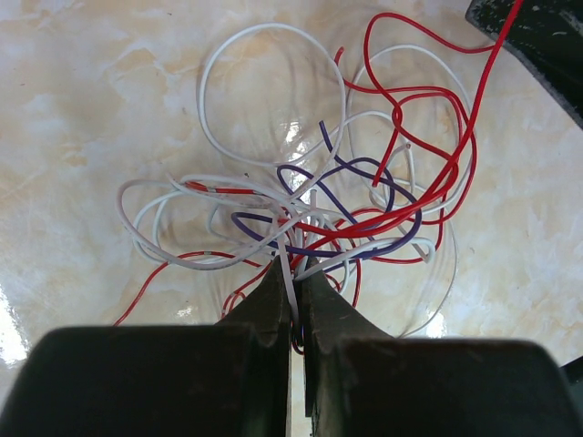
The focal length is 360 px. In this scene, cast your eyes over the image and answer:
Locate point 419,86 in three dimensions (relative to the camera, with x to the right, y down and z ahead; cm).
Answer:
(6.5, -7.0, 18.6)

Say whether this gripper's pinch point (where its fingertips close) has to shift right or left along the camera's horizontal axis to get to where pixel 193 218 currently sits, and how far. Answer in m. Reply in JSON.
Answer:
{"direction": "left", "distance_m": 0.046}

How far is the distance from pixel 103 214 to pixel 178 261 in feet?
0.117

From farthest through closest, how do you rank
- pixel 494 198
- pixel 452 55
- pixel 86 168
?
1. pixel 494 198
2. pixel 452 55
3. pixel 86 168

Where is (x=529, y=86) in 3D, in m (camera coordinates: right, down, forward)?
(0.143, -0.081, 0.215)

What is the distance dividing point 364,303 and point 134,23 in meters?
0.171

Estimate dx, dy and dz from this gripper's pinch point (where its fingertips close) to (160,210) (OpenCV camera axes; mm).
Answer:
(-58, -23, 1)

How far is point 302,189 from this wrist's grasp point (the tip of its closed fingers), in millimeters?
37

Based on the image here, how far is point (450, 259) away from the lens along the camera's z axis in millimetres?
216

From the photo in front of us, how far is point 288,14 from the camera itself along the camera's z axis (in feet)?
0.507

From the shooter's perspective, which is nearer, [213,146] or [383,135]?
[213,146]

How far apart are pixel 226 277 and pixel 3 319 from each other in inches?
3.42

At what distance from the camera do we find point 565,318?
27.2 centimetres

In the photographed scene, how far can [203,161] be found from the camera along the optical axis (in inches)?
6.02

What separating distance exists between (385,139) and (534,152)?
11.5 cm

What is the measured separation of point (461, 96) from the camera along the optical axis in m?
0.197

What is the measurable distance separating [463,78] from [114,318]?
0.213 metres

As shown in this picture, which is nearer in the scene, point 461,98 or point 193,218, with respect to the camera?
point 193,218

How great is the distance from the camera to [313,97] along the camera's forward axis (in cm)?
16.6

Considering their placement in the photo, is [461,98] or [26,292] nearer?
[26,292]

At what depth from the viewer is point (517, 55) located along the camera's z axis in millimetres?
145

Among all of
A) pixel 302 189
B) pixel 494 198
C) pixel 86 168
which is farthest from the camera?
pixel 494 198

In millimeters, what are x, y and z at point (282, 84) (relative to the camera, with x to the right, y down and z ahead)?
(-6, -61, 159)

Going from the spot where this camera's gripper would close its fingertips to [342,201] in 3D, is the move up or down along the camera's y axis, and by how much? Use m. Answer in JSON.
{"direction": "up", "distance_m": 0.028}

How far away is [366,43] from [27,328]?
0.192 m

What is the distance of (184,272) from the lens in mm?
159

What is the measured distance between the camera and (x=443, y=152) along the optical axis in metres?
0.197
